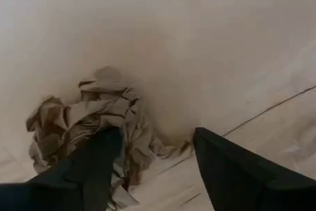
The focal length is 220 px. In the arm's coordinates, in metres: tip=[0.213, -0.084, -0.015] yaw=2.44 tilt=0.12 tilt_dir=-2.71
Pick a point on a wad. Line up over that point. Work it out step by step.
Wad: at (97, 121)
Spot straight below the gripper: (157, 137)
Offset right in the image ≈ -0.027 m
Offset up in the image ≈ 0.012 m
Image right, in the arm's axes = (cos(yaw), sin(yaw)) = (cos(2.44), sin(2.44)) = (-0.764, 0.645)
Image up, in the arm's axes = (-sin(yaw), cos(yaw)) = (-0.645, -0.764)
Move = offset right * image right + offset up * image up = -0.027 * (-0.764, 0.645) + 0.012 * (-0.645, -0.764) = (0.013, -0.027) m
New position = tip + move = (0.213, -0.084) + (0.013, -0.027) = (0.226, -0.111) m
Length of the move = sqrt(0.013^2 + (-0.027)^2) = 0.030 m
Already lined up (within 0.02 m)? 0.030 >= 0.02, so no
